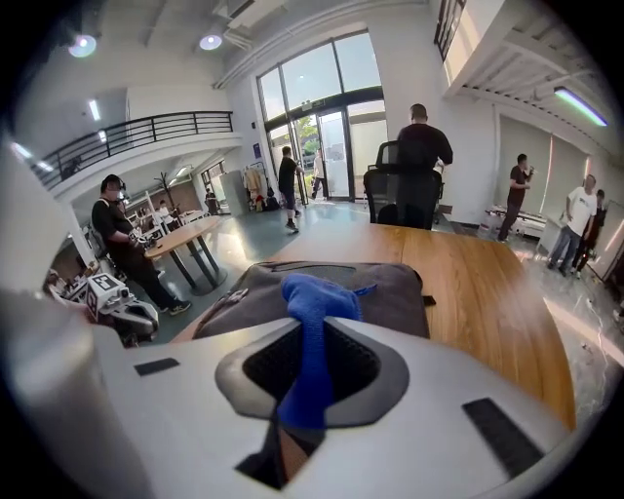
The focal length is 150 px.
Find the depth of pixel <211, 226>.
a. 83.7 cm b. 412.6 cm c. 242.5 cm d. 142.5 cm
d
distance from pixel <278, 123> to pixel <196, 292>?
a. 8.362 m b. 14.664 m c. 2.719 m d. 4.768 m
d
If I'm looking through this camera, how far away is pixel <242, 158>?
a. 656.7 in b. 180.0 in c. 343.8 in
b
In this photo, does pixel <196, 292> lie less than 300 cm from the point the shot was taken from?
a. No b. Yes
b
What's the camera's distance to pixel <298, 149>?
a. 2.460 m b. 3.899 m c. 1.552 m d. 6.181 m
b
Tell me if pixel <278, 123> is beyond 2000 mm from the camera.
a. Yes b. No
a
